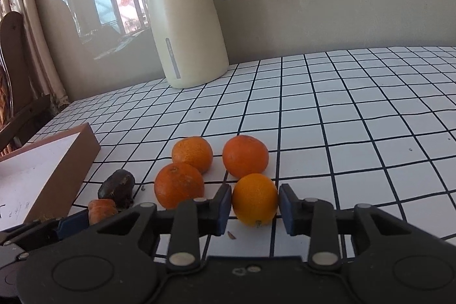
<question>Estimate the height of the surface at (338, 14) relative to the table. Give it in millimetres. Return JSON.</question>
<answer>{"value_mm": 75}</answer>
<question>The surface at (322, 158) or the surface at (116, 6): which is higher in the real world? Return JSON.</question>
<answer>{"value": "surface at (116, 6)"}</answer>
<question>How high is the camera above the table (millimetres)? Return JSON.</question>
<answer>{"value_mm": 145}</answer>
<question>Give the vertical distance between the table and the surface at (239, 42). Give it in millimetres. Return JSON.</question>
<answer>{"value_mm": 40}</answer>
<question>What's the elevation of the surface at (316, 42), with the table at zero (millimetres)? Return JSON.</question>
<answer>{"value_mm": 16}</answer>
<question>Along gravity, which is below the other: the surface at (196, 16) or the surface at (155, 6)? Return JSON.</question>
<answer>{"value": "surface at (196, 16)"}</answer>
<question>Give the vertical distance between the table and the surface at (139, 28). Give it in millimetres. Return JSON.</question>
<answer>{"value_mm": 136}</answer>
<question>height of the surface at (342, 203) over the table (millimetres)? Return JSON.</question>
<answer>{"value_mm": 0}</answer>
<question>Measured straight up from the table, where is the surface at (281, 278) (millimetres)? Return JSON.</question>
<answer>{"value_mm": 88}</answer>
